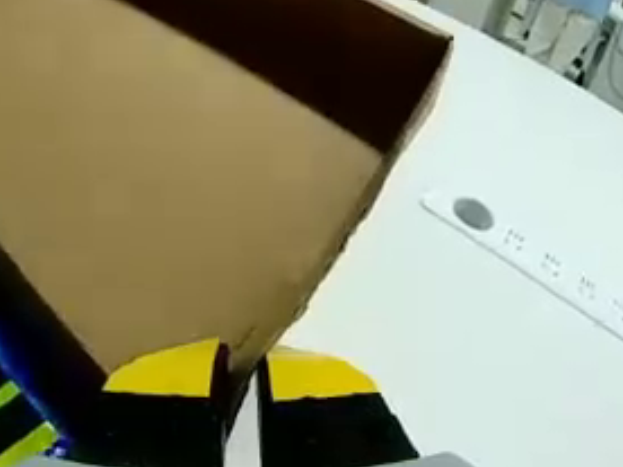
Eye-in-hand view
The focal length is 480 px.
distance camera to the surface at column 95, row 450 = 0.069 m
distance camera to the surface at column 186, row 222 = 0.172 m
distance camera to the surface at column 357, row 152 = 0.188 m
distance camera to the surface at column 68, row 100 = 0.191 m
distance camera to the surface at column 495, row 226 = 0.401 m
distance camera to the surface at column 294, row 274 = 0.169 m
